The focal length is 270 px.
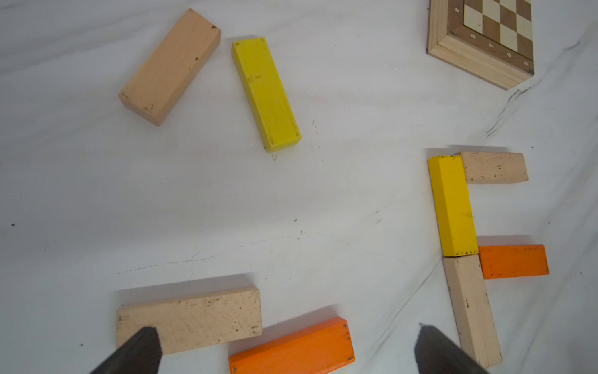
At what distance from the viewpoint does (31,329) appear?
155 millimetres

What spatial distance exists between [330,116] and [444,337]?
0.641 feet

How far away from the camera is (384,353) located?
0.735 feet

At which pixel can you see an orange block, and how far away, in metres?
[291,362], 0.186 metres

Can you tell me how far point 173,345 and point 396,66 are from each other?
0.303 m

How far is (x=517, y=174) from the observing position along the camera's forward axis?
293mm

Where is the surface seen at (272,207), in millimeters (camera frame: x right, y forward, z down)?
(-22, 217, 15)

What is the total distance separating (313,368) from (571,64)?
1.663ft

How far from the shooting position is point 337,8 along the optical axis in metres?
0.278

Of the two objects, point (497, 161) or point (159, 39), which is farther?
point (497, 161)

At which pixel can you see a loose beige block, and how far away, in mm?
(189, 321), 171 mm

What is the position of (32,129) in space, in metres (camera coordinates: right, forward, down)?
(-0.179, 0.175, -0.036)

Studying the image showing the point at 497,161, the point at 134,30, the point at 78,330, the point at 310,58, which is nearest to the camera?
the point at 78,330

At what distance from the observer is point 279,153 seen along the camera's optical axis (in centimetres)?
22.7

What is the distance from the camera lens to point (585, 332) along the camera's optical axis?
304 mm

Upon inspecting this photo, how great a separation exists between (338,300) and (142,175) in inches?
6.89

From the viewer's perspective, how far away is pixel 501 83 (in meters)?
0.327

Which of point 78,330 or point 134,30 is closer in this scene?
point 78,330

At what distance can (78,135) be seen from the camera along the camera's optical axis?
183 millimetres
